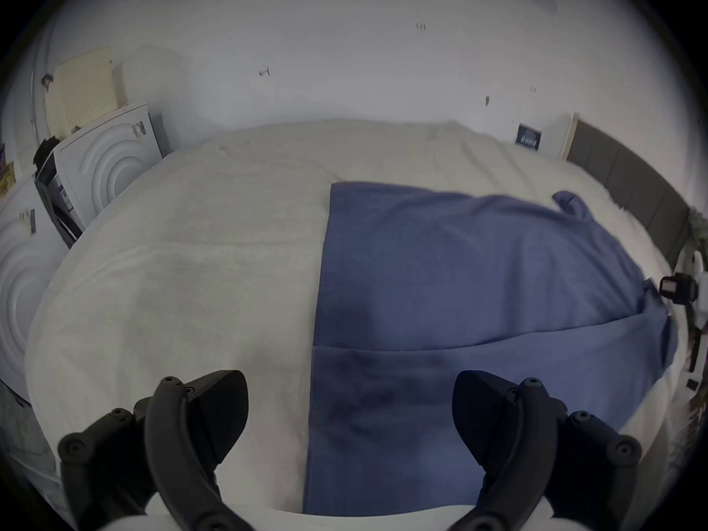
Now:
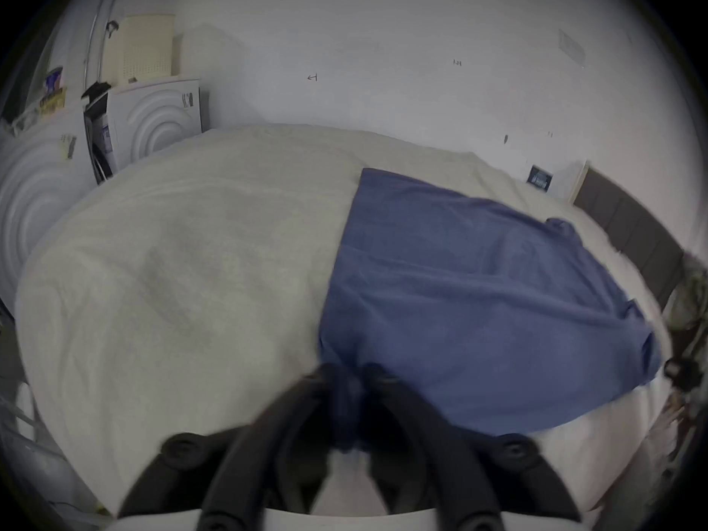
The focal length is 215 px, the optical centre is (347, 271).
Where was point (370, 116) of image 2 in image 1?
[335, 102]
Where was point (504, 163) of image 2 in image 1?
[488, 127]
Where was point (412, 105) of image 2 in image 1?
[378, 81]
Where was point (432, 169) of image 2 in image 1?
[416, 157]
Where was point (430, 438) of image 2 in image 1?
on the gripper
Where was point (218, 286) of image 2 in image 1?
hidden
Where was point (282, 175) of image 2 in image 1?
[235, 219]
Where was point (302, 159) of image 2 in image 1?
[258, 183]
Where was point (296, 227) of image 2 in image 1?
[256, 315]
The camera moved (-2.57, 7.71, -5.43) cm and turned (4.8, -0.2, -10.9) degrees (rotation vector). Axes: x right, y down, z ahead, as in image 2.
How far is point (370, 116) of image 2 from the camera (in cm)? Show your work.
Same point in image 1: (335, 102)
Lens distortion: too large to triangulate
Estimated depth: about 82.9 cm
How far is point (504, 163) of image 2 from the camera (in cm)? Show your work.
Same point in image 1: (488, 127)
Lens distortion: too large to triangulate
Estimated depth: about 83.0 cm
